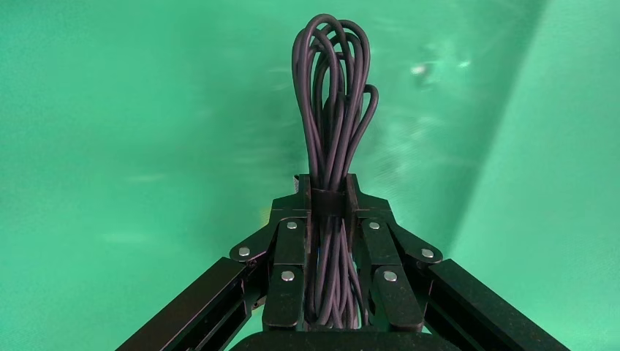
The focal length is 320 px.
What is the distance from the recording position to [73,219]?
205 mm

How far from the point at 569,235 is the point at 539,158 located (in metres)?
0.051

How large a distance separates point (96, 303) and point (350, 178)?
0.623 feet

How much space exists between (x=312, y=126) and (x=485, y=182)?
11.4 centimetres

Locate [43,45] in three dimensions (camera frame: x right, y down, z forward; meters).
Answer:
(-0.167, -0.083, 0.197)

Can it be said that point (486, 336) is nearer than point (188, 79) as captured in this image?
Yes

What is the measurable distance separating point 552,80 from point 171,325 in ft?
0.740

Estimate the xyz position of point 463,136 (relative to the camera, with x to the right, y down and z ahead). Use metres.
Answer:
(0.091, -0.026, 0.189)

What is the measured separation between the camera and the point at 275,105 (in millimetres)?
193

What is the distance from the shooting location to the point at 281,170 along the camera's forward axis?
0.642ft

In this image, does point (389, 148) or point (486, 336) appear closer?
point (486, 336)

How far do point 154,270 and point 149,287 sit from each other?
0.012 metres

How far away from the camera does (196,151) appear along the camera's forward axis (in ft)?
0.648

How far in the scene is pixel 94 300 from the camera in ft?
0.688

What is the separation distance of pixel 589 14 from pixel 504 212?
0.122m

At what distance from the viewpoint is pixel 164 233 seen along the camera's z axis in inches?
8.00

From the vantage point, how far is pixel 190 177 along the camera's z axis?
0.653ft

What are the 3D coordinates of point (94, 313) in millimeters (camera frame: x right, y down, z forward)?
(-144, 90, 210)

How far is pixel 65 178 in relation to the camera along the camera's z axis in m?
0.203

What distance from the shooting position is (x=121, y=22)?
0.634 feet
